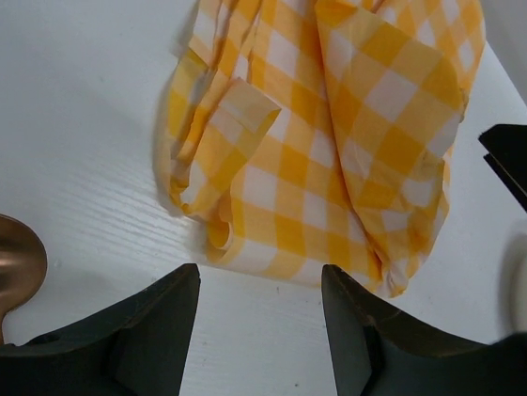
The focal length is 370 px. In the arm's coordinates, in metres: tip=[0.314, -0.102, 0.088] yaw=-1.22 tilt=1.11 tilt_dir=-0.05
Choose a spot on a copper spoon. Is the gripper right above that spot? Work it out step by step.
Copper spoon: at (10, 253)
Spot straight below the gripper: (180, 268)
Error right in the image ≈ -0.083 m
Error up in the image ≈ 0.008 m
Image right, in the arm's axes = (cos(yaw), sin(yaw)) = (cos(-1.22), sin(-1.22)) = (0.344, -0.939)
Image up, in the arm's axes = (-sin(yaw), cos(yaw)) = (0.939, 0.344)
Move = error right · image right + error up · image up = -0.083 · (0.344, -0.939) + 0.008 · (0.939, 0.344) = (-0.021, 0.081) m
Goal = tip + move = (0.314, -0.102) + (-0.021, 0.081) = (0.293, -0.021) m
Length of the move = √((-0.021)² + 0.081²) = 0.084 m
Lined up (within 0.02 m)? 0.084 ≥ 0.02, so no
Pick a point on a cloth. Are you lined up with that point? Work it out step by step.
Cloth: at (316, 112)
Spot straight below the gripper: (180, 268)
Error right in the image ≈ 0.097 m
Error up in the image ≈ 0.114 m
Image right, in the arm's axes = (cos(yaw), sin(yaw)) = (cos(-1.22), sin(-1.22)) = (0.344, -0.939)
Image up, in the arm's axes = (-sin(yaw), cos(yaw)) = (0.939, 0.344)
Move = error right · image right + error up · image up = 0.097 · (0.344, -0.939) + 0.114 · (0.939, 0.344) = (0.140, -0.052) m
Goal = tip + move = (0.314, -0.102) + (0.140, -0.052) = (0.454, -0.154) m
Length of the move = √(0.140² + (-0.052)²) = 0.149 m
Lined up (within 0.02 m)? 0.149 ≥ 0.02, so no
